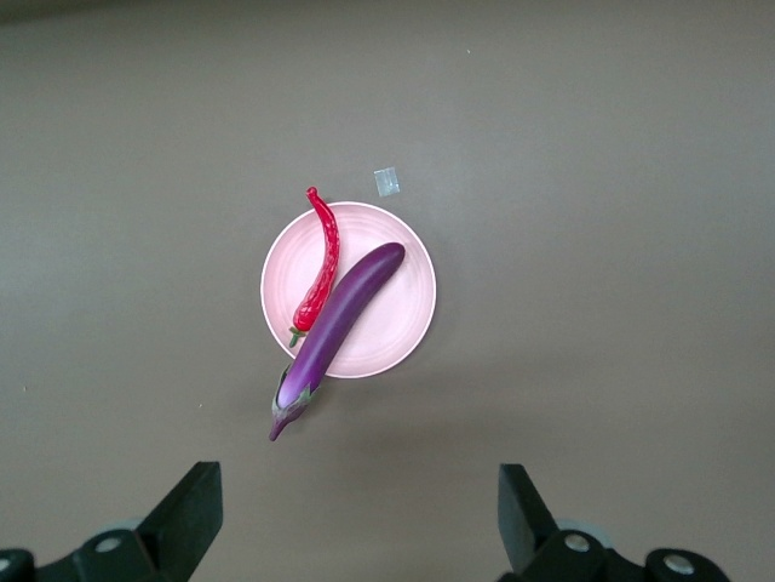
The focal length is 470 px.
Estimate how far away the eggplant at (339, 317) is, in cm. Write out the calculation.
Real size ≈ 22.7 cm
Edges: (272, 420), (389, 243)
Size in pixels = √((389 - 272)² + (420 - 243)²) = 212 px
Depth = focal length · real size / size in pixels = 470 · 22.7 / 212 = 50.3 cm
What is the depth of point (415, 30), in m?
0.529
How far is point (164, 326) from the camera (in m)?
0.563
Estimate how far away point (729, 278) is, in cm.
52.5
